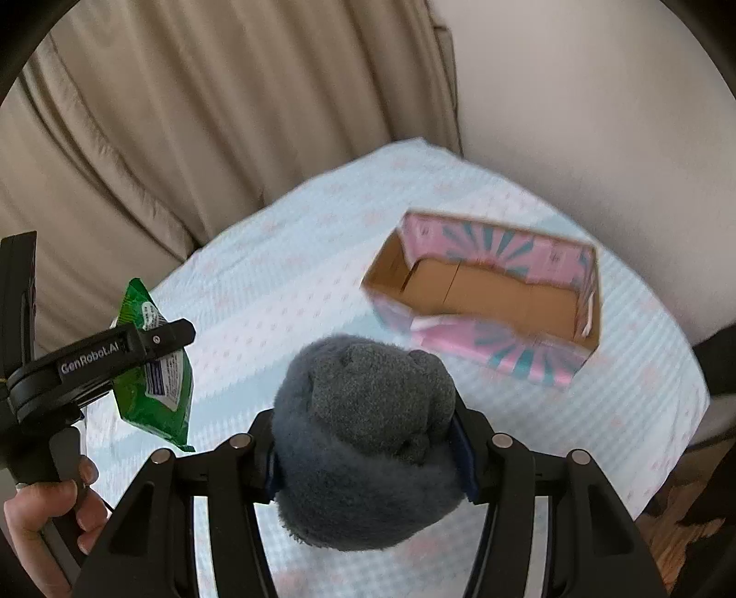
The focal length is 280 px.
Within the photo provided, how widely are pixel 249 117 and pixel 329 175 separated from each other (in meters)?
0.333

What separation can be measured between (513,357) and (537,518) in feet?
0.716

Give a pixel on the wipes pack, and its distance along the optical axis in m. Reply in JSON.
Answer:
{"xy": [157, 391], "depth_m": 0.138}

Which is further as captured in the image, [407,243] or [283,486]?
[407,243]

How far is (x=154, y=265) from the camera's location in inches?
31.09

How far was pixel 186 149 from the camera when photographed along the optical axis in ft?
2.024

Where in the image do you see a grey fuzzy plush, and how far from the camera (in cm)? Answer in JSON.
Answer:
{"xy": [368, 437], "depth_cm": 7.8}

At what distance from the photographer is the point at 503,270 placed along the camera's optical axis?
0.438 m

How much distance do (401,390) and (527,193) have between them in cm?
66.8

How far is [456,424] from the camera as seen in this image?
8.9cm

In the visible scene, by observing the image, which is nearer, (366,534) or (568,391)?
(366,534)

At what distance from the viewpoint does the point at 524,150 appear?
24.61 inches

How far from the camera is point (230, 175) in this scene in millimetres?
772

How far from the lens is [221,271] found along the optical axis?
70.0cm

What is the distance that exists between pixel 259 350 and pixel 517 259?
488 millimetres

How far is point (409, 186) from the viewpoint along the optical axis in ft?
2.190

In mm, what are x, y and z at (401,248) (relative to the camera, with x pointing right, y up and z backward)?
(53, 109, -458)

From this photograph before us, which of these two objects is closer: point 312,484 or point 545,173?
point 312,484

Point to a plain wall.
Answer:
[598,115]

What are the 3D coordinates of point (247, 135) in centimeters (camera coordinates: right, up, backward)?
(-37.8, 55.2, -68.5)
